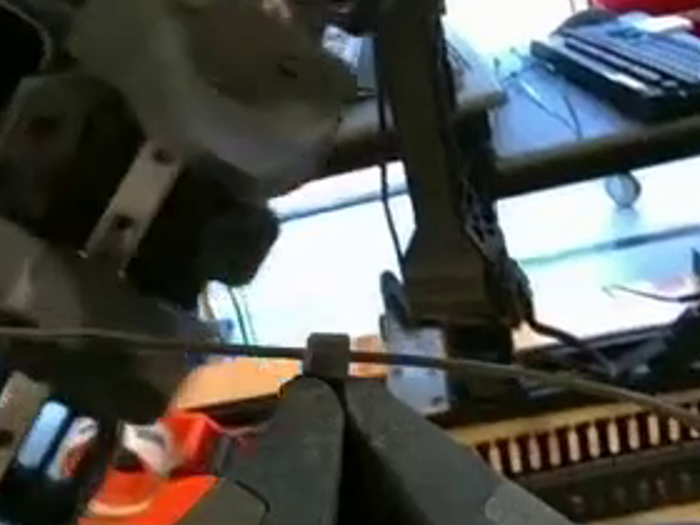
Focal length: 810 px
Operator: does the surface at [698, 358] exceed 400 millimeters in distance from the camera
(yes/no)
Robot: yes
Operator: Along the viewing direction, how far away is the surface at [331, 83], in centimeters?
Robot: The surface at [331, 83] sits about 18.7 centimeters away.
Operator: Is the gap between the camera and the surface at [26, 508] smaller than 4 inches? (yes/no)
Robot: no
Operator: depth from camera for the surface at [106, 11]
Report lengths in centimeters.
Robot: The surface at [106, 11] sits about 17.4 centimeters away.
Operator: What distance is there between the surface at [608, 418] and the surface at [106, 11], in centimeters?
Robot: Somewhere around 53.6 centimeters.
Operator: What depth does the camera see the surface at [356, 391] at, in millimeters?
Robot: It's roughly 99 millimeters from the lens.
